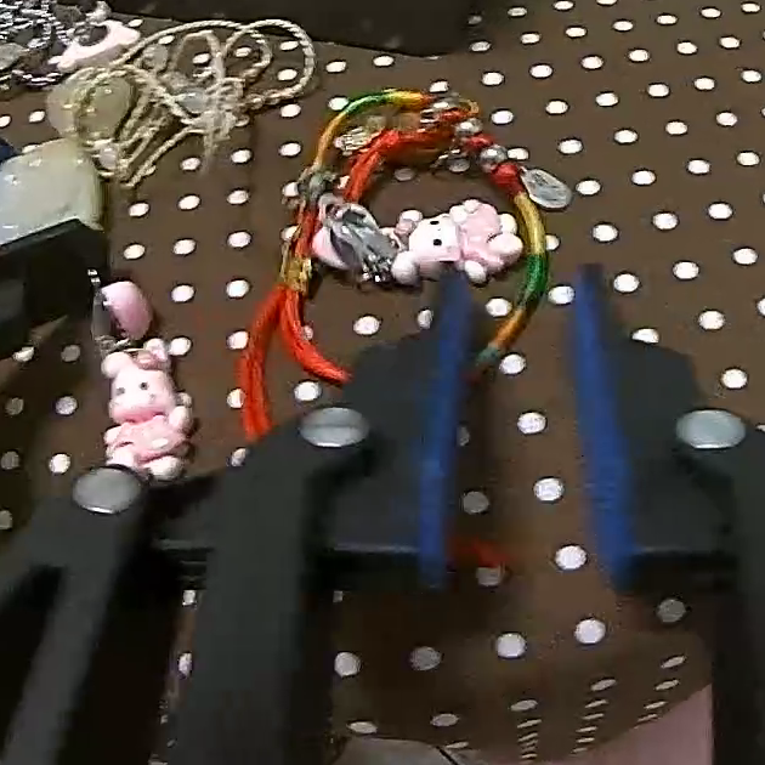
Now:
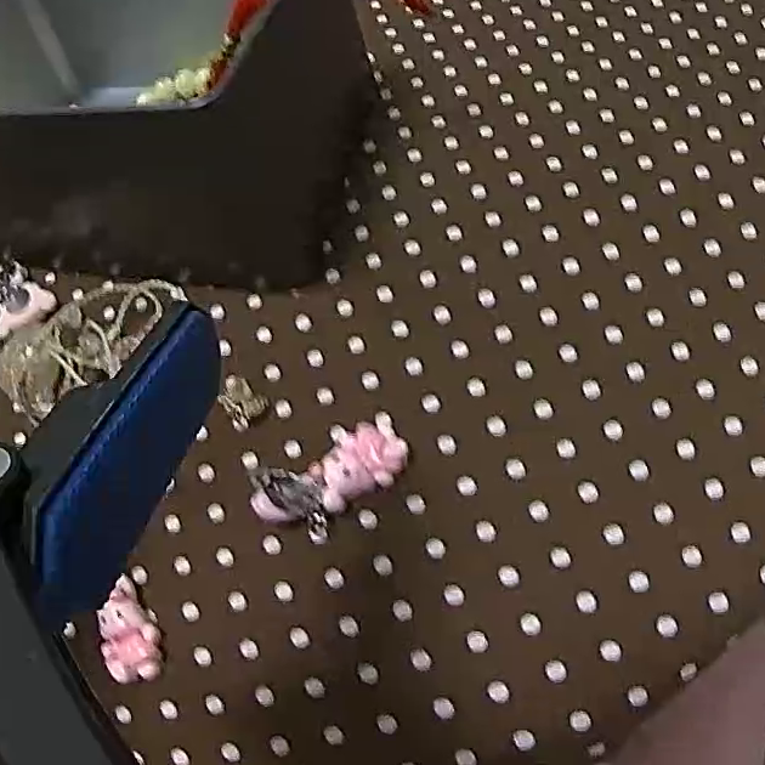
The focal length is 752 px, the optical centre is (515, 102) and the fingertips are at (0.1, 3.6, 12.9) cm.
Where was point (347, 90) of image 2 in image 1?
out of view
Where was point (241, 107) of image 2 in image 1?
out of view
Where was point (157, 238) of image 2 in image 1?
out of view
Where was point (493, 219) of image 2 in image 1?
[666, 19]
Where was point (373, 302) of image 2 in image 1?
[527, 78]
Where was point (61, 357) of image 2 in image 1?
[135, 94]
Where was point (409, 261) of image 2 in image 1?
[573, 45]
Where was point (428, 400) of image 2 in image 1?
[581, 182]
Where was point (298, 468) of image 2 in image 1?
[385, 222]
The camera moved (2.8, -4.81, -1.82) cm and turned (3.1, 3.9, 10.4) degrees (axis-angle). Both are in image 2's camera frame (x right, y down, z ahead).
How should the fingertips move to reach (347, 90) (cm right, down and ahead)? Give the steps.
Match in image 1: out of view, so can't triangulate
Depth ~ 22.9 cm
Right of the camera = (x - centre x) * depth / focal length = (347 - 515) * 22.9 / 752 = -5.1 cm
Down from the camera = (y - centre y) * depth / focal length = (90 - 102) * 22.9 / 752 = -0.4 cm
From the fingertips = (right, down, depth) - fingertips = (-5.1, -0.4, 22.9) - (0.1, 3.6, 12.9) = (-5.2, -4.0, 10.0) cm
Is that point where the fingertips would close? no
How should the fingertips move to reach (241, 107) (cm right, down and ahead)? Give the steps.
Match in image 1: out of view, so can't triangulate
Depth ~ 16.3 cm
Right of the camera ~ -6.3 cm
Down from the camera ~ 0.1 cm
From the fingertips = (right, down, depth) - fingertips = (-6.3, 0.1, 16.3) - (0.1, 3.6, 12.9) = (-6.4, -3.5, 3.4) cm
Is that point where the fingertips would close? no
